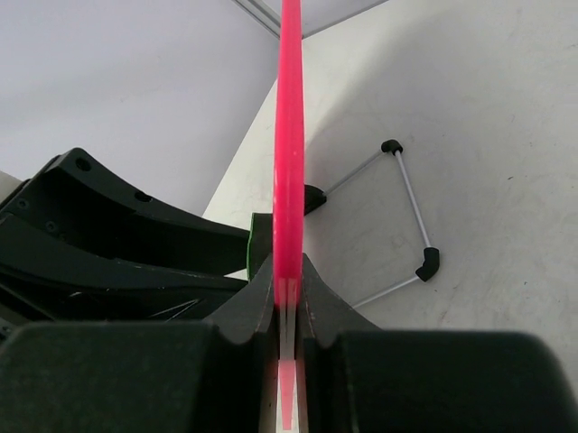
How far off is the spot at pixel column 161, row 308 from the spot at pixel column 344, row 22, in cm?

That's roughly 59.8 centimeters.

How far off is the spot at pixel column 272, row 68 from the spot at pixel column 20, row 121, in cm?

That's roughly 50.3 centimeters.

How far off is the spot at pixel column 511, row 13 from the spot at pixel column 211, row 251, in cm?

That's roughly 32.2 centimeters.

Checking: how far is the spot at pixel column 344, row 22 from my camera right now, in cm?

Close to 59.8 centimeters.

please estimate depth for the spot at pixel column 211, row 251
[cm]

Depth: 20.0 centimeters.

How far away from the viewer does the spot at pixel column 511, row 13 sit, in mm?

Looks like 300 millimeters.

